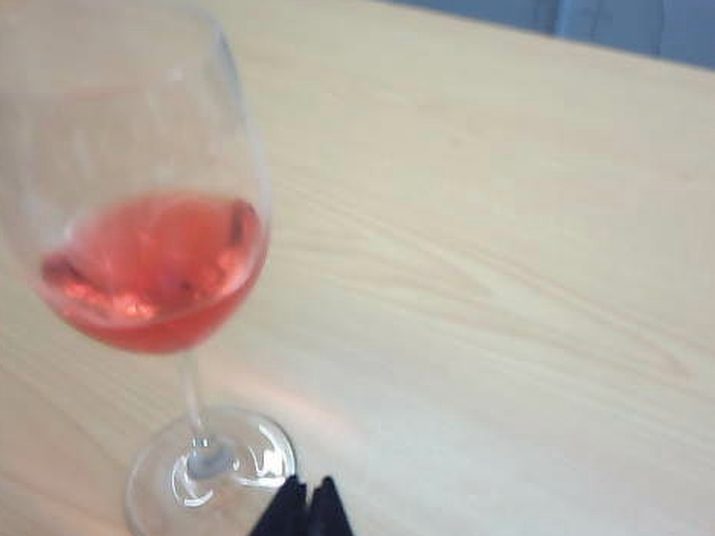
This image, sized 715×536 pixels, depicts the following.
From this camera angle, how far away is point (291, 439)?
33.6cm

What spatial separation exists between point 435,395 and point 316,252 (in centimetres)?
13.0

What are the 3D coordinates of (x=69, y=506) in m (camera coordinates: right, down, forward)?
(-0.123, 0.102, 0.308)

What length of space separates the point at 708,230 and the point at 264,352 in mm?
314

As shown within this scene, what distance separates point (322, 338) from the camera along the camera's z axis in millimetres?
385

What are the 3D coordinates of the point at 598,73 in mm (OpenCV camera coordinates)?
(231, -187, 654)

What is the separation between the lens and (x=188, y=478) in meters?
0.319

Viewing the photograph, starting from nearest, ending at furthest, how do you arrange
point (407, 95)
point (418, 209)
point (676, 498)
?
point (676, 498) < point (418, 209) < point (407, 95)

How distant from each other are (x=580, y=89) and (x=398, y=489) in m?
0.447

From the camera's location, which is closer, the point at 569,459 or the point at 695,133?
the point at 569,459

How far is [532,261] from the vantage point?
0.441m

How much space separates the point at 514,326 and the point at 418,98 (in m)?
0.277

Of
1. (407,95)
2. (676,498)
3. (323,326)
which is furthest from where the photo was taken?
(407,95)

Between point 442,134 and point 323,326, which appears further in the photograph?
point 442,134

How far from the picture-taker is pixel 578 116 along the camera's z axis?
1.930ft

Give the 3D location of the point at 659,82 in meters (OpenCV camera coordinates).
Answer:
(0.285, -0.175, 0.641)

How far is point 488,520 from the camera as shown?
0.308m

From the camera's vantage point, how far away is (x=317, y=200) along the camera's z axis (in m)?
0.482

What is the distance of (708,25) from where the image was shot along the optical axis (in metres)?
1.615

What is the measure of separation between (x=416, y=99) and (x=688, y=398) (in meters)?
0.342

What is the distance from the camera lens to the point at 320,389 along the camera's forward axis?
0.359m

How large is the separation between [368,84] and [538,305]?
29.7 centimetres

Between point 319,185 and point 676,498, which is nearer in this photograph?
point 676,498
